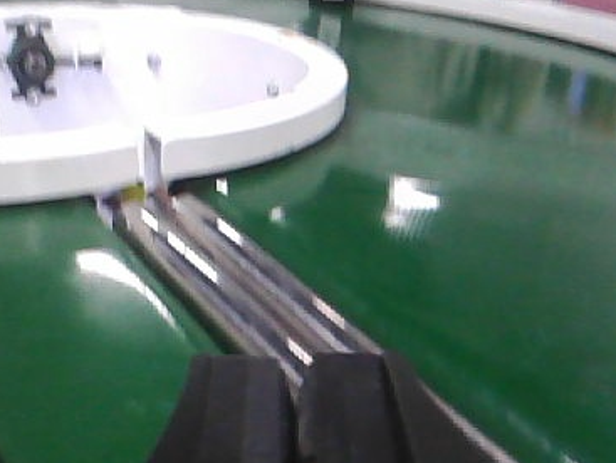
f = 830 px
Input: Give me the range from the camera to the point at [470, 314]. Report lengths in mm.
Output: 500
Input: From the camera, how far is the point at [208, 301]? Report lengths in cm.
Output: 50.2
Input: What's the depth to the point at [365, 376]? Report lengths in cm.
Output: 11.2
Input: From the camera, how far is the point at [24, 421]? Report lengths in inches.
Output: 15.0
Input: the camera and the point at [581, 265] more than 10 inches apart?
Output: Yes.
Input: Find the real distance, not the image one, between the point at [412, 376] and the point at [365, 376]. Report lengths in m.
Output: 0.007
